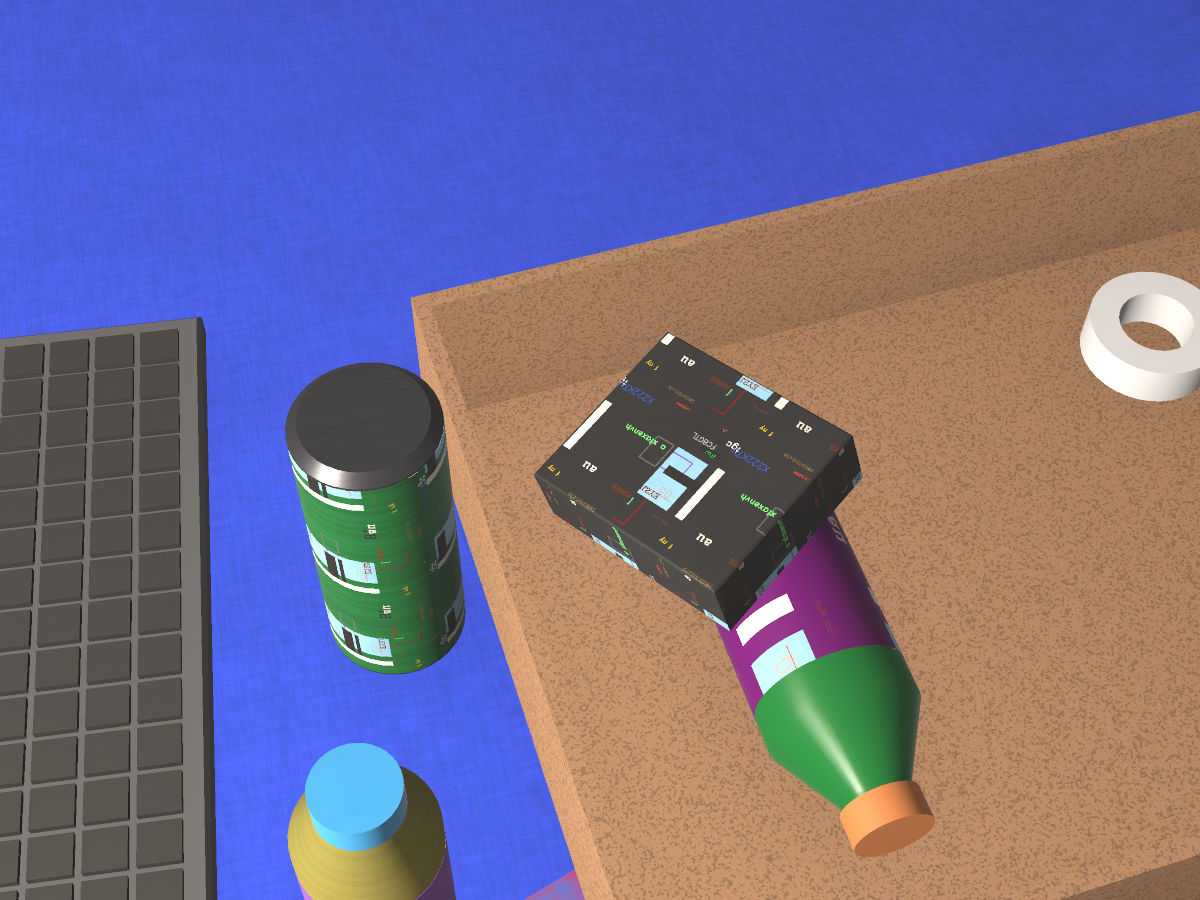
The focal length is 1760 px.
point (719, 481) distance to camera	24.6 inches.
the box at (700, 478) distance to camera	24.7 inches.
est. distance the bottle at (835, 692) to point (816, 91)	14.7 inches.
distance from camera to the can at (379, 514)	23.1 inches.
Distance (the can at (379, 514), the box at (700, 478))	4.6 inches.
